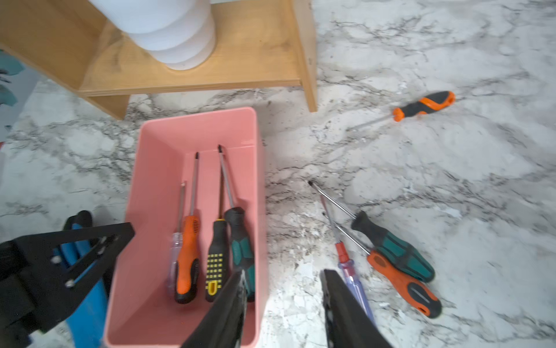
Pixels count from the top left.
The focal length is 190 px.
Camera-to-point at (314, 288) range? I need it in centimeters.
24.9
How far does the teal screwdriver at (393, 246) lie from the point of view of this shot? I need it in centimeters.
22.7
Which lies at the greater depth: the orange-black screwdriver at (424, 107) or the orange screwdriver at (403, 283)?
orange-black screwdriver
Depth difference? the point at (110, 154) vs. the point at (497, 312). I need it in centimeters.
13.0
